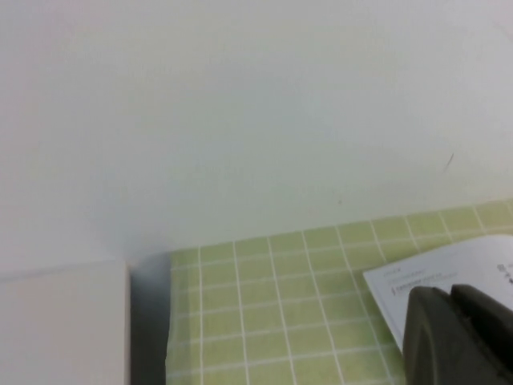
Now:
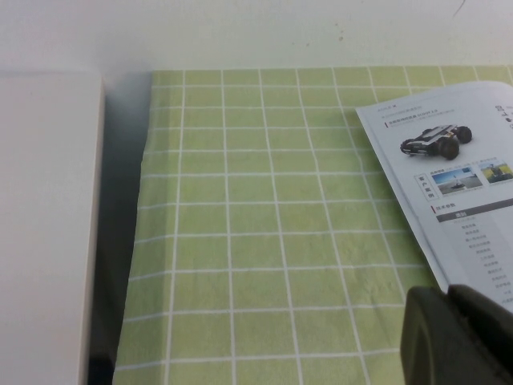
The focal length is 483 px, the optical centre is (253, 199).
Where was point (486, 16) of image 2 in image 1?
[475, 164]
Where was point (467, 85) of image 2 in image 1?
[466, 241]
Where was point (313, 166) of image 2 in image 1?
[329, 343]
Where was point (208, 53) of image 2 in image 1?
[219, 229]
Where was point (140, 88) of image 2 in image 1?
[161, 265]
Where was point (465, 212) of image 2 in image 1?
out of view
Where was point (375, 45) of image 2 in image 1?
[373, 201]
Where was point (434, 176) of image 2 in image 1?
hidden
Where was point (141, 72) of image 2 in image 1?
[161, 252]
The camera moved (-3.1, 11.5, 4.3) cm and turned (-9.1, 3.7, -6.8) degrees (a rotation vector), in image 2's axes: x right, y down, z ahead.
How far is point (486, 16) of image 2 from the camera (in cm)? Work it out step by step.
In image 1: (475, 164)
Lens distortion: small
With the camera's turn undone = (475, 164) rotated by (9.1, -3.7, 6.8) degrees = (449, 112)
Disparity in y = 112 - 16 = 96 px
Pixels from centre = 112 - 199 = -87 px
Depth = (focal length · move down - pixels from centre · move ahead) / disparity = (483 · 11.5 - (-87) · 4.3) / 96 = (5554.5 - (-374.1)) / 96 = 5928.6 / 96 = 61.8 cm
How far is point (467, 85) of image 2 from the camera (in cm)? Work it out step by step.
In image 1: (466, 241)
Lens distortion: small
With the camera's turn undone = (466, 241) rotated by (9.1, -3.7, 6.8) degrees = (427, 187)
Disparity in y = 187 - 85 = 102 px
Pixels from centre = 187 - 199 = -12 px
Depth = (focal length · move down - pixels from centre · move ahead) / disparity = (483 · 11.5 - (-12) · 4.3) / 102 = (5554.5 - (-51.6)) / 102 = 5606.1 / 102 = 55.0 cm
